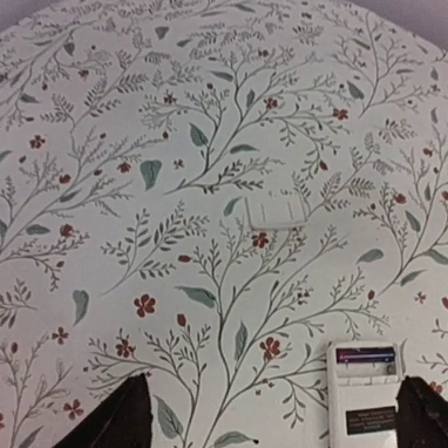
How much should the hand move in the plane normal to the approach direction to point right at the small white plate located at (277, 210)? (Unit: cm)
right 0.2 cm / down 6.9 cm
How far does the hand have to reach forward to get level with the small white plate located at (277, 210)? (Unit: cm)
23.7 cm
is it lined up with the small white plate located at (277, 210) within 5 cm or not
no
